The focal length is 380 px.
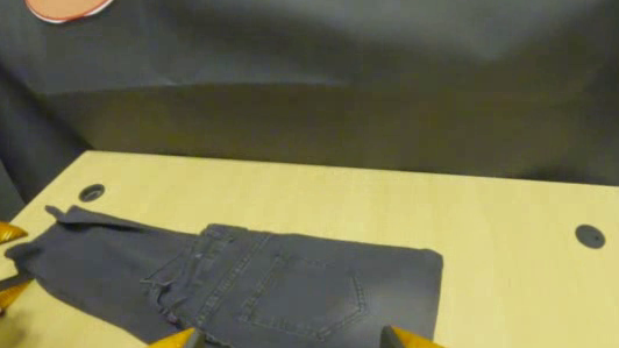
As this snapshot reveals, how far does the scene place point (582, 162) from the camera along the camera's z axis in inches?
20.71

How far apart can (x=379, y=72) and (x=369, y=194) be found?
0.693ft

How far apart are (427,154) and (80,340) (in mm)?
584

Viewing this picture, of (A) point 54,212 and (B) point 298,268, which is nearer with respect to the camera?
(B) point 298,268

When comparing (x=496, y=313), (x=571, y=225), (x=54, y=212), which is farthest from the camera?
(x=54, y=212)

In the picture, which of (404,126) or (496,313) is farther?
(404,126)

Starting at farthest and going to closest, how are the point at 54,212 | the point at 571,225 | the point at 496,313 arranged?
the point at 54,212
the point at 571,225
the point at 496,313

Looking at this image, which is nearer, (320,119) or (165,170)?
(320,119)

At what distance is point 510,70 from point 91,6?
657mm

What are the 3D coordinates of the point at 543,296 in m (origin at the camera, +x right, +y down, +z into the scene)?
(0.298, 0.170, 0.380)

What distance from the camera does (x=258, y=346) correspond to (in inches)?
12.89

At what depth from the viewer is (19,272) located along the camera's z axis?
42.4 centimetres

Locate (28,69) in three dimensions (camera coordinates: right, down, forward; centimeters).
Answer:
(-55.9, -24.7, 56.7)

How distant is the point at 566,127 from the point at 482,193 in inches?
7.46

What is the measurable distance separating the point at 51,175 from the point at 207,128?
460mm

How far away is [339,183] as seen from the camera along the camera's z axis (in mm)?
601

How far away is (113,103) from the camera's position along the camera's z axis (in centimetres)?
60.8

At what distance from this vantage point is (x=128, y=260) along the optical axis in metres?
0.449

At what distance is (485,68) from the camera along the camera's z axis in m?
0.454

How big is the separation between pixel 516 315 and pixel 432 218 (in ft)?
0.674

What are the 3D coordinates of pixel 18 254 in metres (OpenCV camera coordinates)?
(-0.470, 0.144, 0.456)

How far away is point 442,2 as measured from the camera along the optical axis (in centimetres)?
41.1

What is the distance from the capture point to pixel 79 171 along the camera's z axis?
68.2 centimetres
